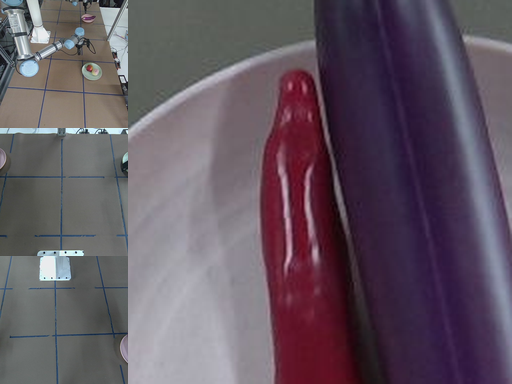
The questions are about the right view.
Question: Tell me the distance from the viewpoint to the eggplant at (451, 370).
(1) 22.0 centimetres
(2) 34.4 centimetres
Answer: 1

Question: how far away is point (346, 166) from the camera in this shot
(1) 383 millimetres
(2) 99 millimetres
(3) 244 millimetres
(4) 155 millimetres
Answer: 3

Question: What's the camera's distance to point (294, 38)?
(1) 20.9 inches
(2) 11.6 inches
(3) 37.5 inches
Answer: 2

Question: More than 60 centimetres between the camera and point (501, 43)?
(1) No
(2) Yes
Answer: 1

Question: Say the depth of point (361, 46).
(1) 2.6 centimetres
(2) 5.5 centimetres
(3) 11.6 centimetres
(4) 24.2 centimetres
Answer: 4

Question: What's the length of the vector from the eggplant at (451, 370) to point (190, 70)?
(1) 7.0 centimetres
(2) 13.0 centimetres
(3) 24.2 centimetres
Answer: 2

